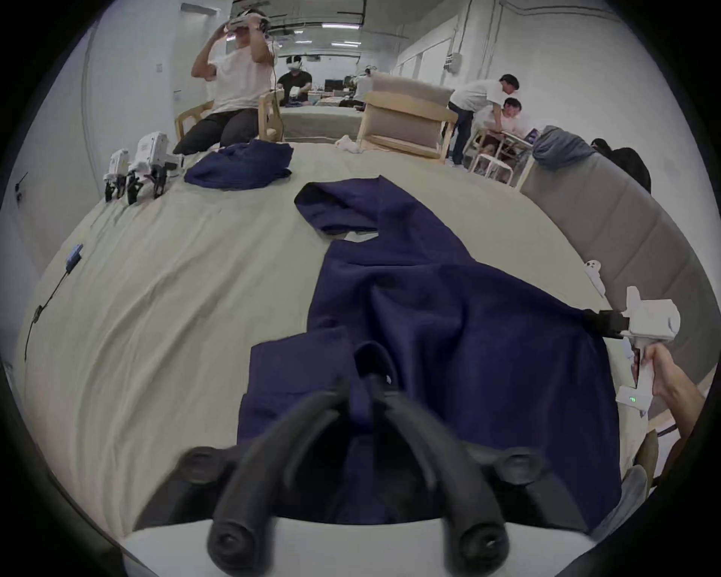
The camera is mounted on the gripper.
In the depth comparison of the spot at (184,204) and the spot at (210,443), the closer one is the spot at (210,443).
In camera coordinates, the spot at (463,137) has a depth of 201 cm.
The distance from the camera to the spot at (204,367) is 16 cm.
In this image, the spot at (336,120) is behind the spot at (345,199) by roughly 101 cm.
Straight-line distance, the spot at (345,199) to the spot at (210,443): 37 cm.
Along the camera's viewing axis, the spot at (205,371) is 16 cm out.
